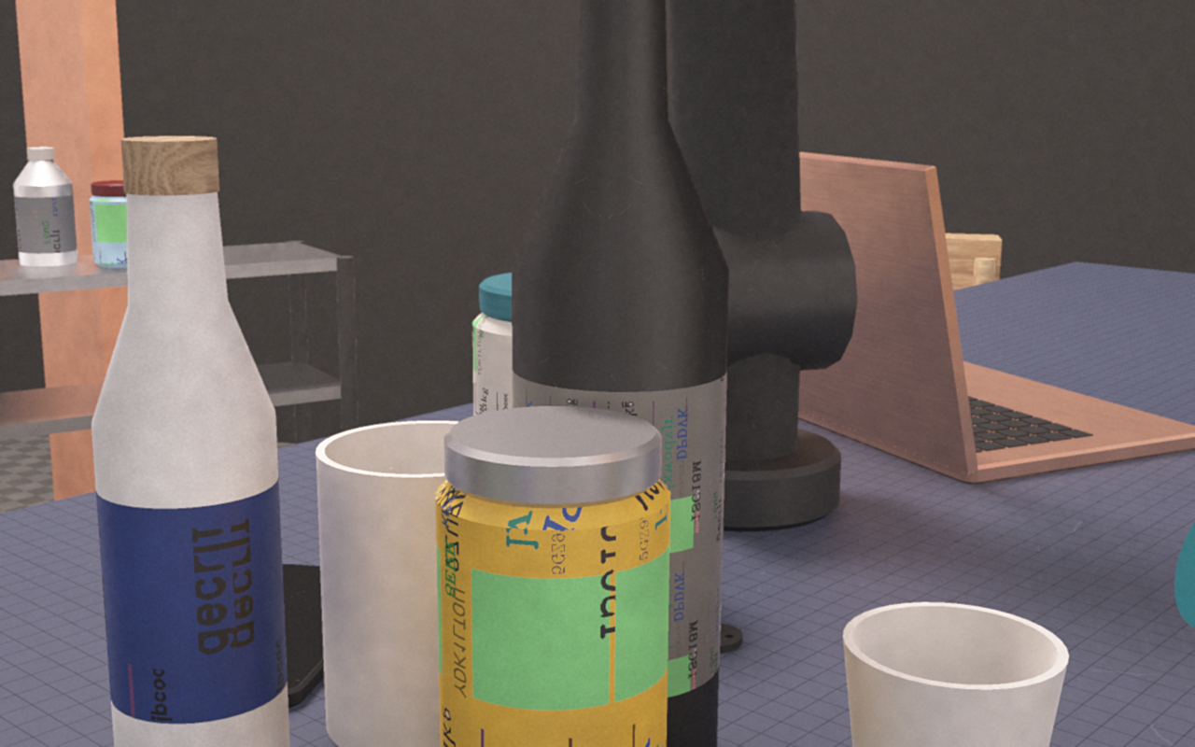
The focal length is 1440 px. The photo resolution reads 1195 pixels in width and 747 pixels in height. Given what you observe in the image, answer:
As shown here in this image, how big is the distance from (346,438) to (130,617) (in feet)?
0.401

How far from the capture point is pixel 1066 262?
3541mm

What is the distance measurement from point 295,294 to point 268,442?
1.508 m

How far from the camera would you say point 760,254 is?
0.793m

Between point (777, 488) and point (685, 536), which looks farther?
point (777, 488)

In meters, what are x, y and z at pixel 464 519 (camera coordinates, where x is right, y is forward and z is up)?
(-0.039, 0.421, -0.043)

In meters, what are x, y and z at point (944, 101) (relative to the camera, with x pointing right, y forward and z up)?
(0.848, 3.529, 0.665)

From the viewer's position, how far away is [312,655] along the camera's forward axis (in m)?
0.615

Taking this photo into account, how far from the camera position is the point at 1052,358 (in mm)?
1280

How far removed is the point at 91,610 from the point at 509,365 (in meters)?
0.231

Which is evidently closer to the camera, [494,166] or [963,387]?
[963,387]

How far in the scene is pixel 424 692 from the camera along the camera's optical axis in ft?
1.741

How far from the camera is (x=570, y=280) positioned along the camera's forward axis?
472mm

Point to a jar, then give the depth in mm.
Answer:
(553,581), 414 mm

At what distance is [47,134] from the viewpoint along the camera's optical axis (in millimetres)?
2423

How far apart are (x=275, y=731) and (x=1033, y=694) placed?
0.255 metres

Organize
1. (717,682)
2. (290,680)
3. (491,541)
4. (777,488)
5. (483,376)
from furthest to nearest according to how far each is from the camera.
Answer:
(777,488) > (483,376) > (290,680) > (717,682) > (491,541)

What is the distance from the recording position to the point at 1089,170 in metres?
3.485
